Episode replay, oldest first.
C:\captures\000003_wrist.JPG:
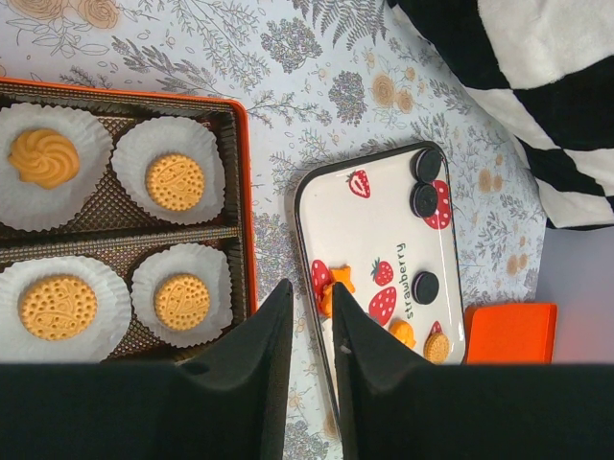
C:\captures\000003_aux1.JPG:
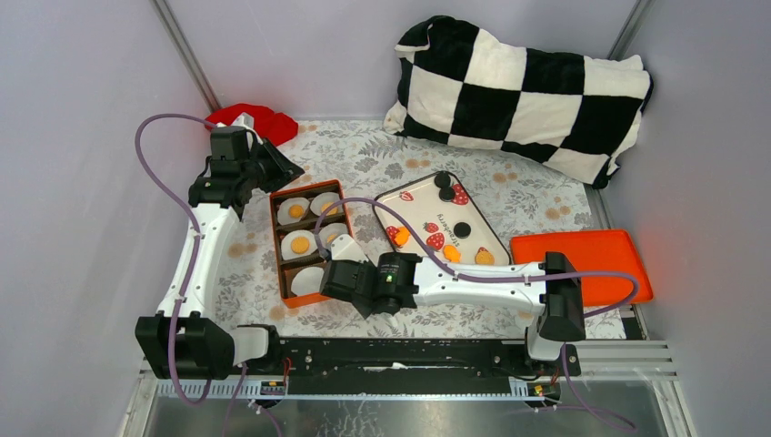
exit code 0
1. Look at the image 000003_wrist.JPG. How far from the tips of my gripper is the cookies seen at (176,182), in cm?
23.5 cm
